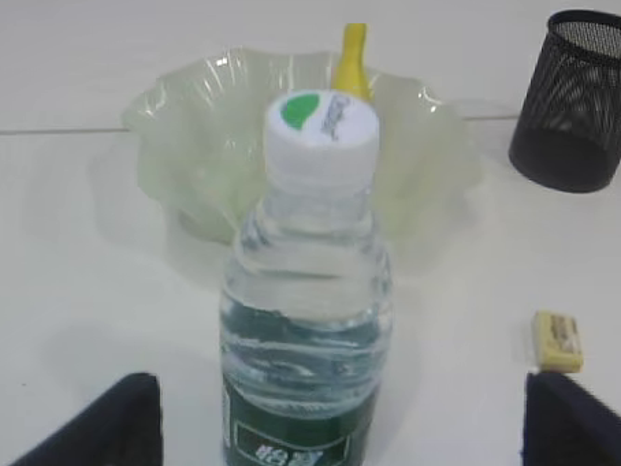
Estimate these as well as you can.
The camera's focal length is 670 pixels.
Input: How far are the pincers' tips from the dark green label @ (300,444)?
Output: Roughly 119 mm.
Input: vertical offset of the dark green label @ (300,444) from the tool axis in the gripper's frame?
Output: Down: 76 mm.
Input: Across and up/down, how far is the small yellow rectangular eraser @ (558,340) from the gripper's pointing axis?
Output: Right: 117 mm, down: 106 mm.
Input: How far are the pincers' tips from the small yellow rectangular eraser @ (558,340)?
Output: Roughly 269 mm.
